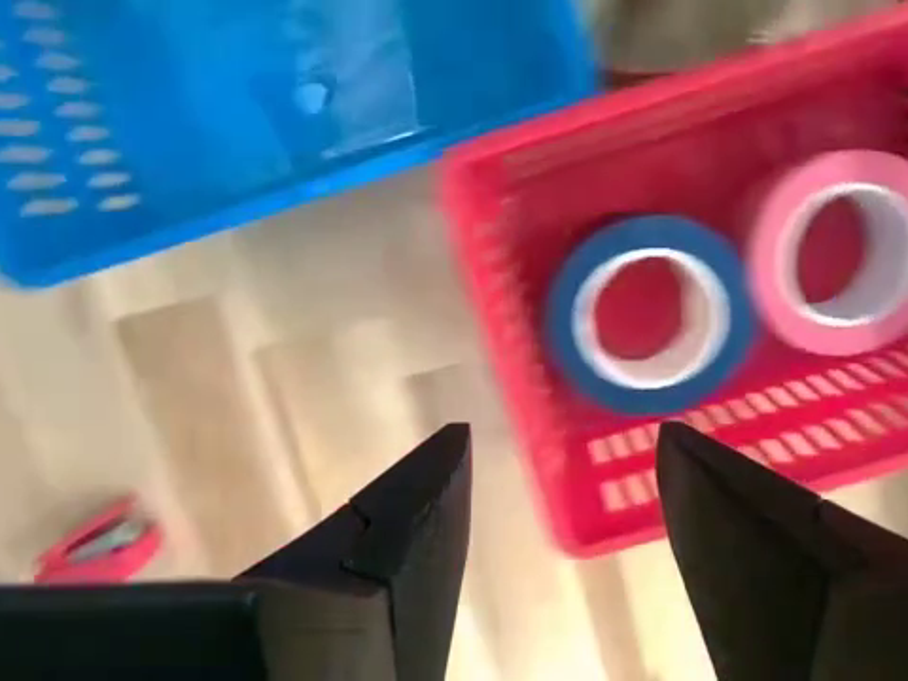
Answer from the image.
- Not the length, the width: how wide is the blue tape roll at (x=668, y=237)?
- It measures about 6.1 cm.
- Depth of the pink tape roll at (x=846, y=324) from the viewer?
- That's 18.2 cm.
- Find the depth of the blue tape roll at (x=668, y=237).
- It's roughly 17.6 cm from the lens.
